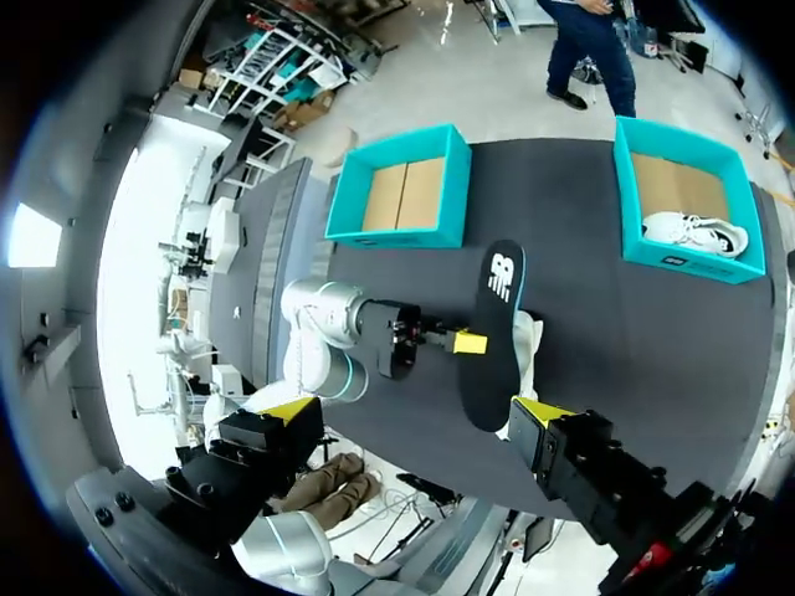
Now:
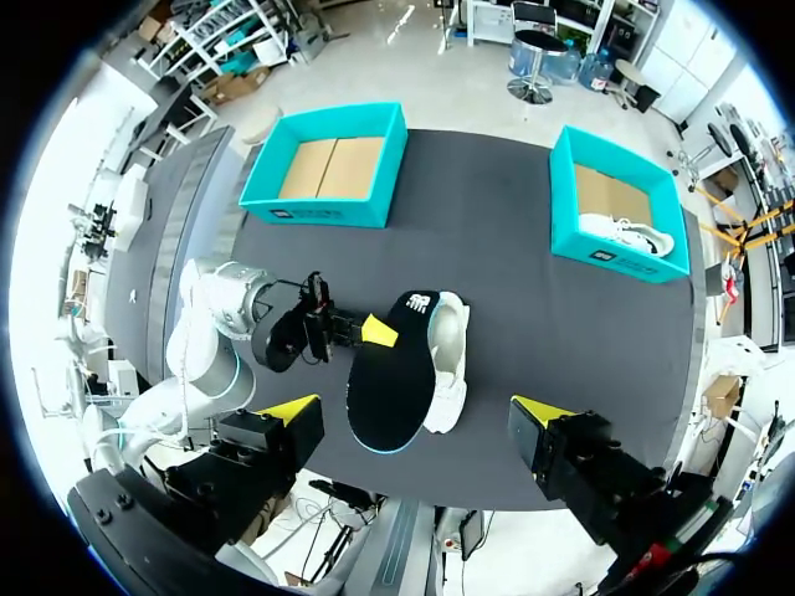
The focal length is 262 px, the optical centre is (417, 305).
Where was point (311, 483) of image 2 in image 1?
[398, 476]
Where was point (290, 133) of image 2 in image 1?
[361, 164]
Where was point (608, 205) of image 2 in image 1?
[678, 197]
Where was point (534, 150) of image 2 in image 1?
[596, 146]
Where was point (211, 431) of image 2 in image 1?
hidden
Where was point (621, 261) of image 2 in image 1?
[694, 264]
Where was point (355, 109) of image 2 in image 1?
[414, 135]
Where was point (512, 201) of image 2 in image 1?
[579, 207]
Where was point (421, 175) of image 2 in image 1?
[489, 191]
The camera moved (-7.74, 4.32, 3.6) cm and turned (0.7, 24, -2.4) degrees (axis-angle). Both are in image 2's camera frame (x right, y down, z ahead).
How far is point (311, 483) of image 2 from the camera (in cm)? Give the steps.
Match in image 1: (398, 476)
Lens distortion: too large to triangulate
Estimated depth ≈ 82.2 cm
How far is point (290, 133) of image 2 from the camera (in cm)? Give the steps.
Match in image 1: (361, 164)
Lens distortion: too large to triangulate
Estimated depth ≈ 59.5 cm
